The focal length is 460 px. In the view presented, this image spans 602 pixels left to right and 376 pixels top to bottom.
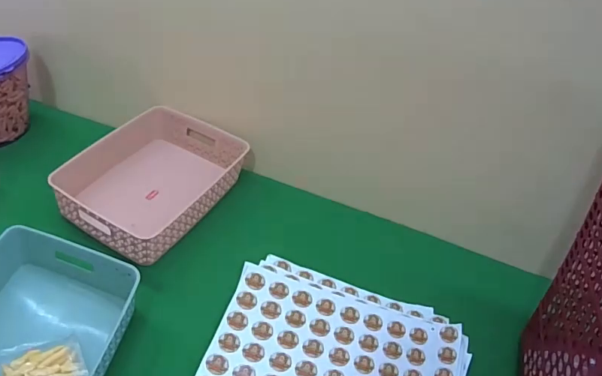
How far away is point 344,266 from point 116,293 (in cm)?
37.1

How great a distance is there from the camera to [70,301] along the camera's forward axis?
568mm

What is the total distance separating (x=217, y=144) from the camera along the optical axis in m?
0.89

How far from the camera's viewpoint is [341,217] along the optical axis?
0.84 meters

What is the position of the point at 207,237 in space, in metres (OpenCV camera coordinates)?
(-0.153, 0.081, 0.748)

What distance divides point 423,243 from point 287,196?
269mm

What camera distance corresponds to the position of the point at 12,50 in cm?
77.6

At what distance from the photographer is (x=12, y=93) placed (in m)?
0.81

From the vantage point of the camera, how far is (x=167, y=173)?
83.8cm

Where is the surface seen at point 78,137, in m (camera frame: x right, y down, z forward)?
(-0.485, -0.114, 0.926)

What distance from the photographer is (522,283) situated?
0.80 metres

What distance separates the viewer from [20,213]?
731 mm

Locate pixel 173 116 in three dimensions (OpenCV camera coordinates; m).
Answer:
(-0.252, -0.144, 0.890)

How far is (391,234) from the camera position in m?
0.83
